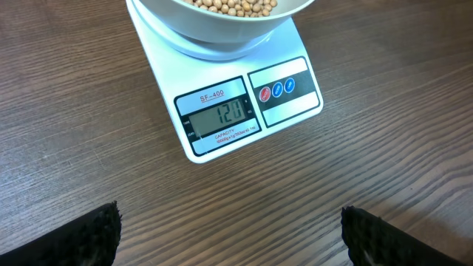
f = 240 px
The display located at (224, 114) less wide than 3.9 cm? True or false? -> True.
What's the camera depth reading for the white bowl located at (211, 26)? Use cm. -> 15.1
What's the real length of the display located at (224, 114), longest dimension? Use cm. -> 4.9
